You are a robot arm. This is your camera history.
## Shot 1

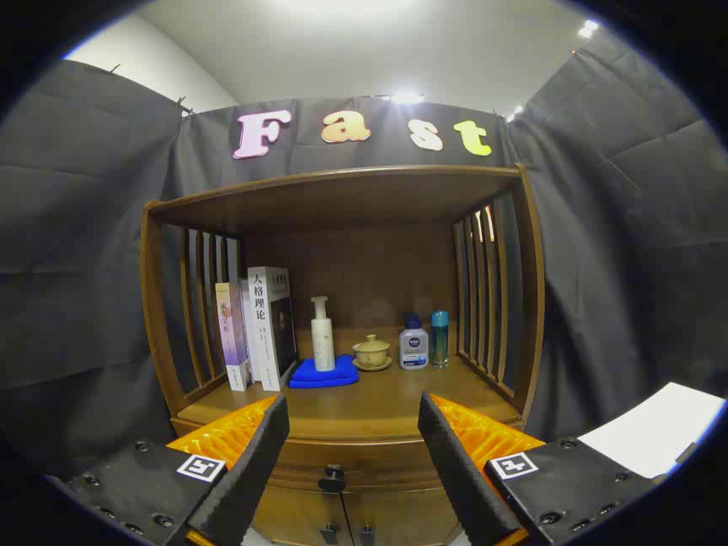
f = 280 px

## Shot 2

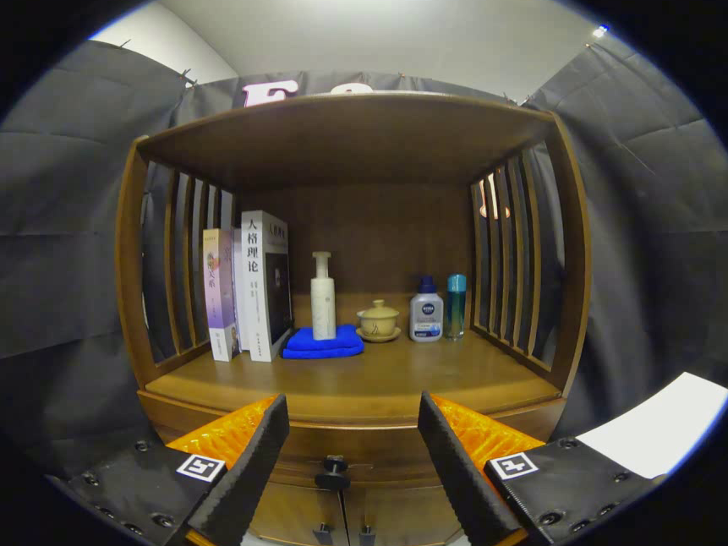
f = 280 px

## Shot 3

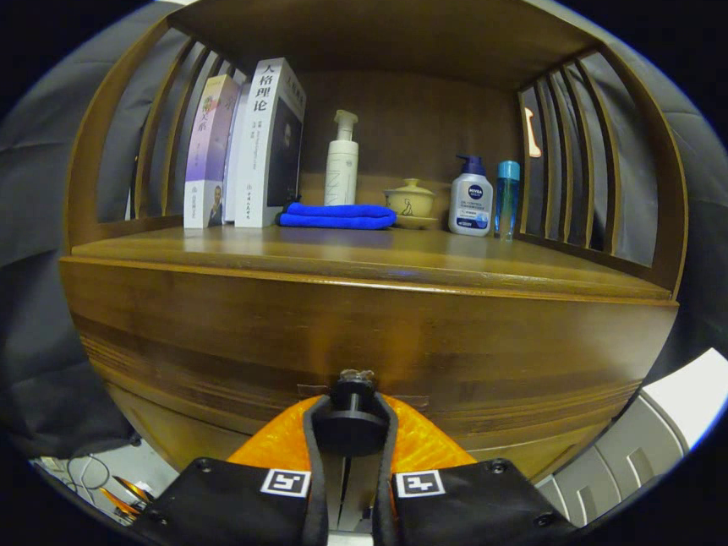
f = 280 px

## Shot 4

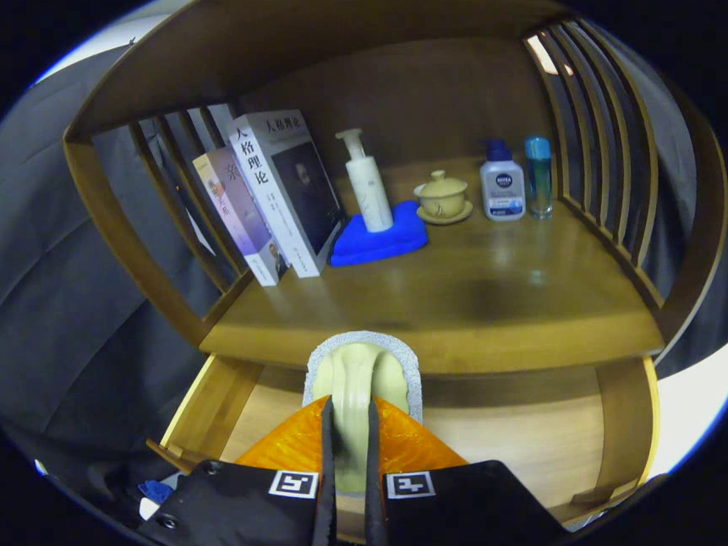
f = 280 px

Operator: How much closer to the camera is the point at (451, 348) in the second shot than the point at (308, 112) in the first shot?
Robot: 31.1 inches
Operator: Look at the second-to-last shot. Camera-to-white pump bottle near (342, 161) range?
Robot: 13.6 inches
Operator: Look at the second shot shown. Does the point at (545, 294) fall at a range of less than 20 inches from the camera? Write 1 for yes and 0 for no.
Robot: 0
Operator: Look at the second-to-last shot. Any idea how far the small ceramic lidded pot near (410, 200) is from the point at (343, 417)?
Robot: 13.0 inches
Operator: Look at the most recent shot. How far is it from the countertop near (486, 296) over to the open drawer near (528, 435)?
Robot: 7.2 inches
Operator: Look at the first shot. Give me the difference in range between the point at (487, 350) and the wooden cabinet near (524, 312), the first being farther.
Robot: 5.4 inches
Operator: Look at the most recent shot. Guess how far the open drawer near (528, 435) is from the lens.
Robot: 7.9 inches
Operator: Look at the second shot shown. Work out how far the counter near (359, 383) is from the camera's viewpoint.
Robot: 12.7 inches
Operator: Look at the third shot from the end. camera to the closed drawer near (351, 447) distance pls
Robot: 8.9 inches
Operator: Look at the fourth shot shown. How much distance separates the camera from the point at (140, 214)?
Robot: 24.5 inches
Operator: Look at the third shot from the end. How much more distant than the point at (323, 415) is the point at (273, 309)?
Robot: 7.3 inches
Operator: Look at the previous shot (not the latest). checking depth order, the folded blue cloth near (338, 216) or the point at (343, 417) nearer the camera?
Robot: the point at (343, 417)
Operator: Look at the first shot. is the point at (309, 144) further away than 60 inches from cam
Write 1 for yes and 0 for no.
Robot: 0
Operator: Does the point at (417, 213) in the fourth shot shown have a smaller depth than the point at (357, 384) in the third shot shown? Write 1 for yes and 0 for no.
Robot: 0
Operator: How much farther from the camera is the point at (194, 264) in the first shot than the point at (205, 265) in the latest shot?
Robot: 5.3 inches
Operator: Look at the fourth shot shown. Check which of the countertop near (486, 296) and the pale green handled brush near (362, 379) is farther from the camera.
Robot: the countertop
